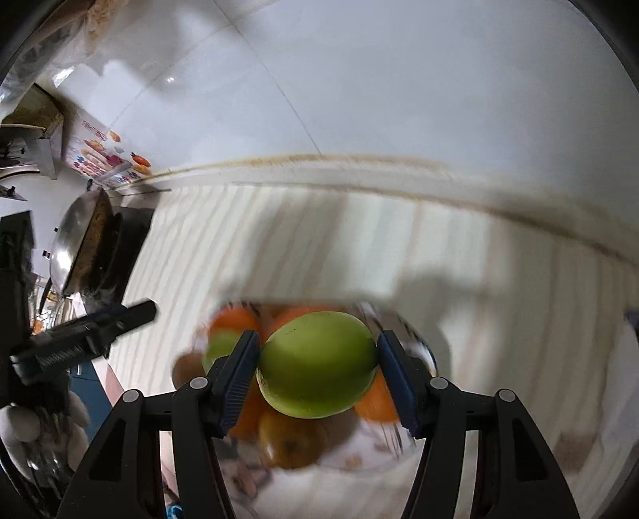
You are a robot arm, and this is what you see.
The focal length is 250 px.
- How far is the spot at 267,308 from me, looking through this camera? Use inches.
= 9.6
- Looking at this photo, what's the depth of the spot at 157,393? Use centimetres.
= 30.5
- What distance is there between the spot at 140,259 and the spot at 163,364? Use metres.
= 0.264
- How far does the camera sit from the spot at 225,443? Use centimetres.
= 23.4
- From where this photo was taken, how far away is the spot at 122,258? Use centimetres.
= 46.9
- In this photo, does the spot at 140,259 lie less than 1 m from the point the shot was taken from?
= yes
